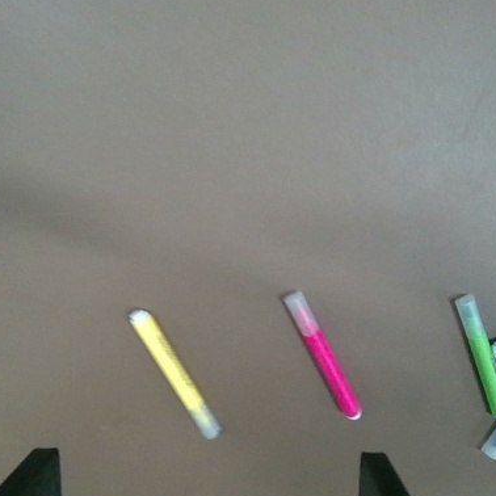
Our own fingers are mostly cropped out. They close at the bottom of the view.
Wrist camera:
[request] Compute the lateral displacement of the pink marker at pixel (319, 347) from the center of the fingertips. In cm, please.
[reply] right by 7.3cm
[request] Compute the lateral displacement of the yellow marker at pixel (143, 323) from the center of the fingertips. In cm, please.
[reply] left by 6.8cm
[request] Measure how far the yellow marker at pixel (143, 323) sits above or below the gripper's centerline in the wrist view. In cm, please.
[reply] up by 1.5cm
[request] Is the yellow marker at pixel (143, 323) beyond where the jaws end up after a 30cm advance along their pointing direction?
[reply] no
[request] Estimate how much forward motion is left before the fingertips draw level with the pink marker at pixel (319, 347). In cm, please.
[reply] 25.9cm
